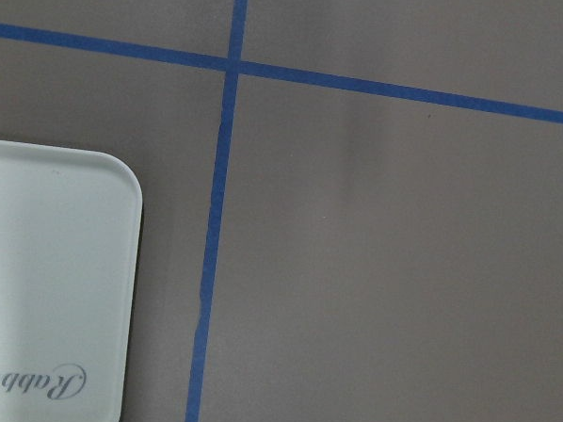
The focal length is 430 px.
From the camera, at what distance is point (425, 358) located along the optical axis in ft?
1.20

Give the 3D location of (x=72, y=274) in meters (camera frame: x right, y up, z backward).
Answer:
(-0.155, -0.047, -0.321)

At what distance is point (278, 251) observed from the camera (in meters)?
0.35

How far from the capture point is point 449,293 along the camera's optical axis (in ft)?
1.20

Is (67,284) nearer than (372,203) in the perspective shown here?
Yes

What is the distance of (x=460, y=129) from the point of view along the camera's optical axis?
0.36 metres

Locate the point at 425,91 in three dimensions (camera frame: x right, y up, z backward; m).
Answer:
(0.118, 0.098, -0.359)

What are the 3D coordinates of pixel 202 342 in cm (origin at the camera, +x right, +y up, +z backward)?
(-6.2, -10.3, -33.9)

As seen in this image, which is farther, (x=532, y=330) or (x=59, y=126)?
(x=532, y=330)

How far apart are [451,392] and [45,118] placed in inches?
15.42

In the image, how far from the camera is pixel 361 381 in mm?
358

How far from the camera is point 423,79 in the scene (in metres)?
0.36

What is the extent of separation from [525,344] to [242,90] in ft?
1.06

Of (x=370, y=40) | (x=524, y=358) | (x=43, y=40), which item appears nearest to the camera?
(x=43, y=40)

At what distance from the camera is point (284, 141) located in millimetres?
344

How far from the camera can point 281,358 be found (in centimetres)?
34.8

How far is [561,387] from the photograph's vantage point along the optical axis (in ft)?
1.25

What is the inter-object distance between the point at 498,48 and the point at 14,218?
406 millimetres

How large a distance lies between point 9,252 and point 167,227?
0.372 ft

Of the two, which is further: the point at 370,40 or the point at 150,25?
the point at 370,40

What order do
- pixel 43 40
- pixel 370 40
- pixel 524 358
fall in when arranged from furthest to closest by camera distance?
pixel 524 358 > pixel 370 40 > pixel 43 40

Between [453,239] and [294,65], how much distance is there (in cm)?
19.5

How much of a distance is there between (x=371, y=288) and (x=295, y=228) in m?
0.08
